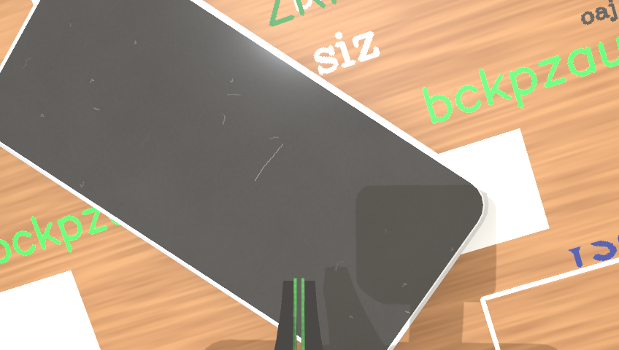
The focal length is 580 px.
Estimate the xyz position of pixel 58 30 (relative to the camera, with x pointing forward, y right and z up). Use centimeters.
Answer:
(17.6, -7.7, 4.4)

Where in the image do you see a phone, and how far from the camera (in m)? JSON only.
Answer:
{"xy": [236, 162], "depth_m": 0.176}

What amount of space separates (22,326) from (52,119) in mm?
73

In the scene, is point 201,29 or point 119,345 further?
point 119,345

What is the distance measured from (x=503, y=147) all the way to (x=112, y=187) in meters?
0.122

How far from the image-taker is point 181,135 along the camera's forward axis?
17.7 centimetres

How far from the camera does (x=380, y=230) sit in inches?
6.91

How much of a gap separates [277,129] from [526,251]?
8.7cm

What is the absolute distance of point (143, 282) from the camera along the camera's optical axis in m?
0.192

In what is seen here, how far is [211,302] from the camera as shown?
19.1cm

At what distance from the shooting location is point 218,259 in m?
0.180

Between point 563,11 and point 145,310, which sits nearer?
point 563,11

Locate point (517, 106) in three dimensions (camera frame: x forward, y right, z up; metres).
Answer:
(0.176, 0.064, 0.021)

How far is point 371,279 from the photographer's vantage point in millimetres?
177

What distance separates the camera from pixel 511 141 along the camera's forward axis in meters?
0.178

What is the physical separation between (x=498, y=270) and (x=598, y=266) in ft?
0.100

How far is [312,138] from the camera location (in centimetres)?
17.4
